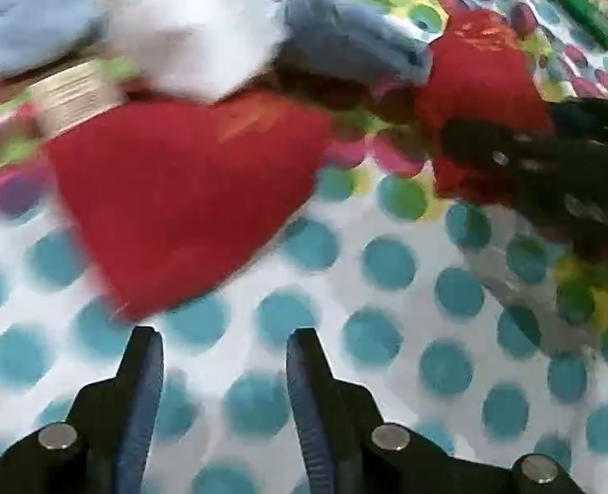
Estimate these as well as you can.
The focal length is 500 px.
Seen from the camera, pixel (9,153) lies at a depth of 0.190 m.
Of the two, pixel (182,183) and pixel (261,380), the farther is pixel (261,380).
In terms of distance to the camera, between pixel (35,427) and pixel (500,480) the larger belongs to pixel (35,427).
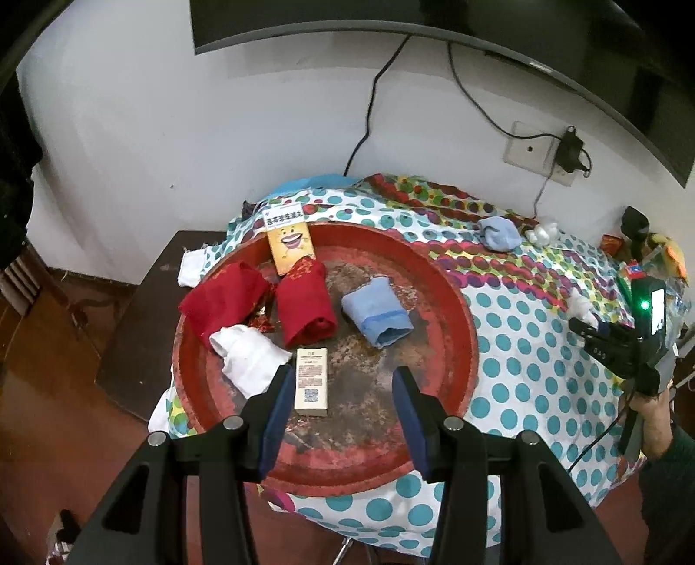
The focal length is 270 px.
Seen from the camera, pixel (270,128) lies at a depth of 0.403 m.
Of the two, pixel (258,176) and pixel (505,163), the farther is pixel (258,176).
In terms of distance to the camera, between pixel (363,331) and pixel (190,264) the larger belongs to pixel (190,264).
